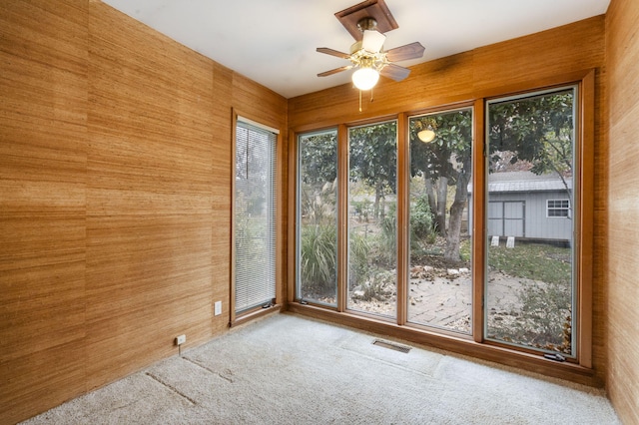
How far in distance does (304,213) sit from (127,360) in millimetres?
2293

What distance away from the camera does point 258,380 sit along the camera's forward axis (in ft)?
7.63

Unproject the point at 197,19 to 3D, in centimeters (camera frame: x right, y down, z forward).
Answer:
(-94, -149, 237)

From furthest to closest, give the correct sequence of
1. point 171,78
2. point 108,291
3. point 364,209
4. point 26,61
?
point 364,209
point 171,78
point 108,291
point 26,61

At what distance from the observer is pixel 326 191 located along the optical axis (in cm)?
372

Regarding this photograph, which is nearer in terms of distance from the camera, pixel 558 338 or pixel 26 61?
pixel 26 61

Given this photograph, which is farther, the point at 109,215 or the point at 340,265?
the point at 340,265

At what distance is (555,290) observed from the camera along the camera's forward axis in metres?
2.50

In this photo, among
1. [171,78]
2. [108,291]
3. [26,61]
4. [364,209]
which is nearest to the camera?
[26,61]

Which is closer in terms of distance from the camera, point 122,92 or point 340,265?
point 122,92

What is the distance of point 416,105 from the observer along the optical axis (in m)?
3.02

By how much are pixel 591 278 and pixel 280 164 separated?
3.14 meters

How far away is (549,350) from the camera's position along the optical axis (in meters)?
2.49

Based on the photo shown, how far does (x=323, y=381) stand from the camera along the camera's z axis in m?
2.33

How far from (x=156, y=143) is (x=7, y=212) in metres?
1.05

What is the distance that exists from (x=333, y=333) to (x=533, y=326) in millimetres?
1793

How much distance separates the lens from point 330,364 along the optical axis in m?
2.58

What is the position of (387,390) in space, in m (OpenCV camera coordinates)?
(0.49, 1.28, 2.22)

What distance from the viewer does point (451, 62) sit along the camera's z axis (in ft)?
9.39

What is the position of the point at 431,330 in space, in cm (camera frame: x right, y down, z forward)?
(108, 114, 297)

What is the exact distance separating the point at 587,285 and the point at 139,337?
11.3 feet

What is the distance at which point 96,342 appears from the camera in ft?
7.16

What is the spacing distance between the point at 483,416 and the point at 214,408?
1.73 meters
